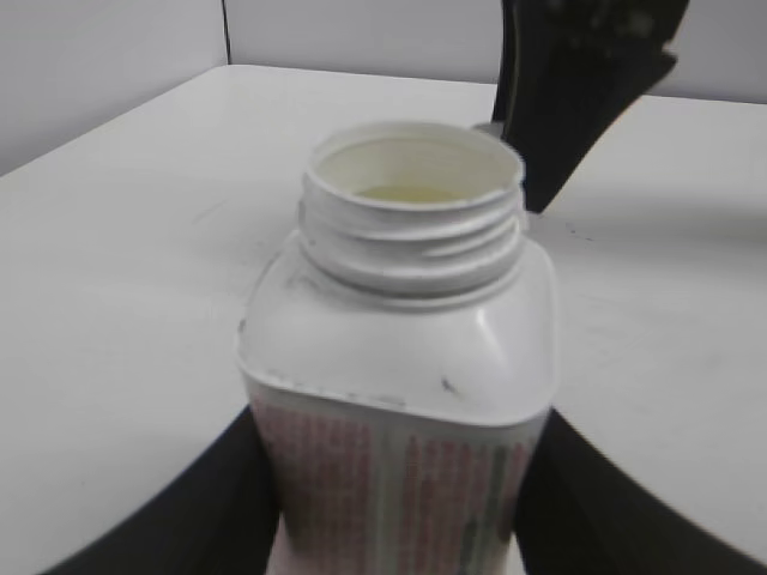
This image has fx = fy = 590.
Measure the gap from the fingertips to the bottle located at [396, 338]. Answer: 0.039 metres.
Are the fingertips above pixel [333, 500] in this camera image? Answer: Yes.
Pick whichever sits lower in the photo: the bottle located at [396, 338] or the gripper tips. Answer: The gripper tips.
